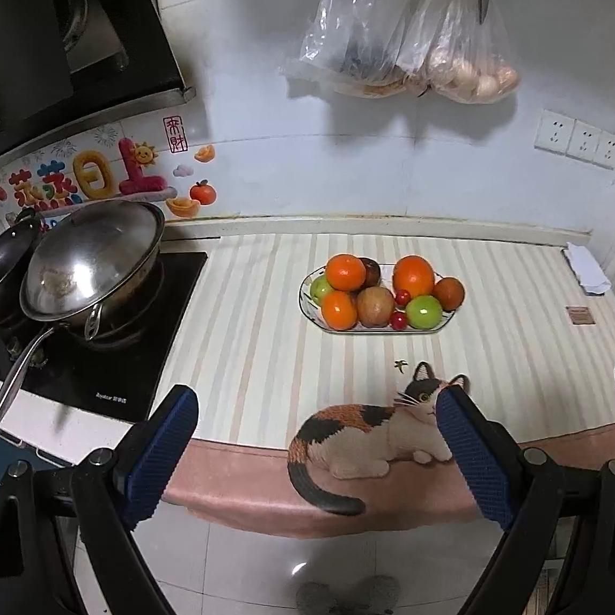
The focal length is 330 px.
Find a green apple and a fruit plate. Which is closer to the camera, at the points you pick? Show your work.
Green apple: pixel (424, 312), depth ≈ 49.6 cm
Fruit plate: pixel (311, 310), depth ≈ 55.4 cm
Depths: 49.6 < 55.4
Answer: green apple
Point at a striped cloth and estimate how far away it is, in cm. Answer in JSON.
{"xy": [260, 368], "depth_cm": 50.3}
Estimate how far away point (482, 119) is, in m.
0.499
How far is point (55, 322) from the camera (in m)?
0.395
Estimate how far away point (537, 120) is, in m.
0.472
